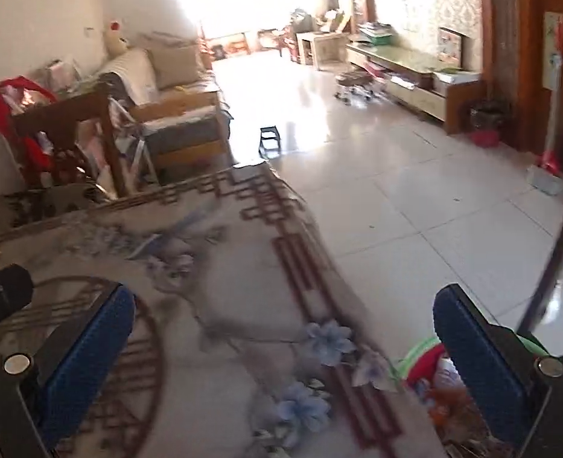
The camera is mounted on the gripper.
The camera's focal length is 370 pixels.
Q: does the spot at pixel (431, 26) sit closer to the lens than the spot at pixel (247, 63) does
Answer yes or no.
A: yes
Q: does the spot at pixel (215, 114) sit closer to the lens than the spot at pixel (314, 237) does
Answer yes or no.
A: no
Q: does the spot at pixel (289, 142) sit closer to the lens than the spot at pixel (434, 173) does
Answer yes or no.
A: no
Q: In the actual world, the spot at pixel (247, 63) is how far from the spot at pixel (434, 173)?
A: 3.71 m
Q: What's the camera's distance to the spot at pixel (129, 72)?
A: 2.15 m
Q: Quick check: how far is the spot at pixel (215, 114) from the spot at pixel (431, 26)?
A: 2.10 m
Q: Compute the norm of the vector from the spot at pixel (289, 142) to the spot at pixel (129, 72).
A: 1.28 m
